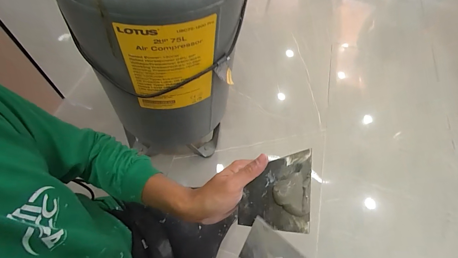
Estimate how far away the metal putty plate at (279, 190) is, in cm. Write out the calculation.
Edge pixels: (306, 148), (306, 233)
Actual size ≈ 11.6 cm
Size in pixels = 233 − 148 = 85 px
Focal length ≈ 250 px
Depth = focal length × actual size ÷ size in pixels = 250 × 11.6 ÷ 85 = 34.1 cm
